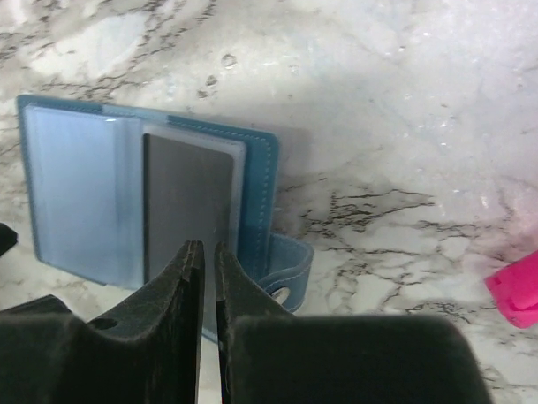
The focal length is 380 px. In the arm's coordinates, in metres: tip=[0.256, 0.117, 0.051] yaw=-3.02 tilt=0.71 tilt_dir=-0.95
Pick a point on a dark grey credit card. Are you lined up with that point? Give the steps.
Dark grey credit card: pixel (187, 199)
Going straight down, the gripper lands at: (224, 236)
Gap right in the picture: about -0.020 m
Gap up in the picture: about 0.012 m
Picture right, in the arm's axes = (cos(yaw), sin(yaw)) = (cos(-3.02), sin(-3.02)) = (-0.993, -0.121)
Picture up, in the arm's axes = (-sin(yaw), cos(yaw)) = (0.121, -0.993)
Move = gap right * picture right + gap up * picture up = -0.020 * (-0.993, -0.121) + 0.012 * (0.121, -0.993) = (0.021, -0.009) m
Goal = tip + move = (0.256, 0.117) + (0.021, -0.009) = (0.277, 0.108) m
Distance to move = sqrt(0.021^2 + (-0.009)^2) = 0.023 m
Lined up (within 0.02 m)? 0.023 >= 0.02, so no
